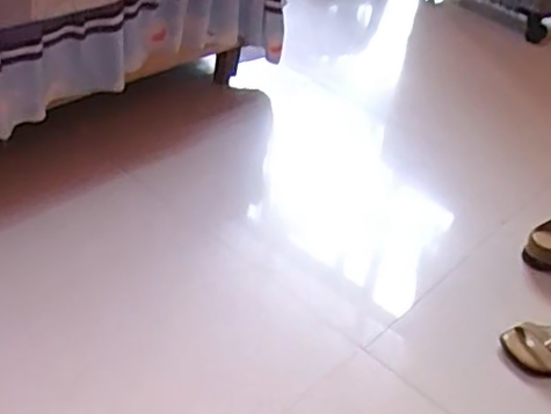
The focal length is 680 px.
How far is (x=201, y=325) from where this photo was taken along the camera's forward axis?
1.052 meters

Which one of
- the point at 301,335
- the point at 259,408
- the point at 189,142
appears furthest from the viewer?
the point at 189,142

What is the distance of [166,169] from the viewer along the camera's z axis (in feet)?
4.315

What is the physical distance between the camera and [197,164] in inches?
53.13

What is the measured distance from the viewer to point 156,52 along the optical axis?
131.7 cm

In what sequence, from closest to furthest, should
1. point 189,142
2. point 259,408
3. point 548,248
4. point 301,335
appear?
point 259,408, point 301,335, point 548,248, point 189,142

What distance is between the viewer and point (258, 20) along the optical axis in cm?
148.6

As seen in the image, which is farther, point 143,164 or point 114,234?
point 143,164

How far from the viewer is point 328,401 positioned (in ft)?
3.147

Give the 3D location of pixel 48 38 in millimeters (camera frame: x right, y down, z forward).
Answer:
(-386, -285, 1126)

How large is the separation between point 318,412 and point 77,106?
696 millimetres

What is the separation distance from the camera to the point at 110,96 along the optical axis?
128.1 cm

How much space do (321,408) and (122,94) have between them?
2.292 feet

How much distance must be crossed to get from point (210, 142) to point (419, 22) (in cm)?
123.9

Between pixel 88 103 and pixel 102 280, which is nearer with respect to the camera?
pixel 102 280

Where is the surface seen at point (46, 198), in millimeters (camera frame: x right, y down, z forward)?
(-409, -14, 1199)

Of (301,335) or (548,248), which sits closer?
(301,335)

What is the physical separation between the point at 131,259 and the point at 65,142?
0.258 meters

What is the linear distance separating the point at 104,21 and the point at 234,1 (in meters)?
0.332

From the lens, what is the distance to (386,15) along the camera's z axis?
236.1 cm

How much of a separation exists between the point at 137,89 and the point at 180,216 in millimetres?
279

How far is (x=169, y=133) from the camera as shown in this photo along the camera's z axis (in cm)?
134.7

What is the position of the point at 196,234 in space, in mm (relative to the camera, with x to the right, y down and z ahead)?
(-145, 50, 1239)
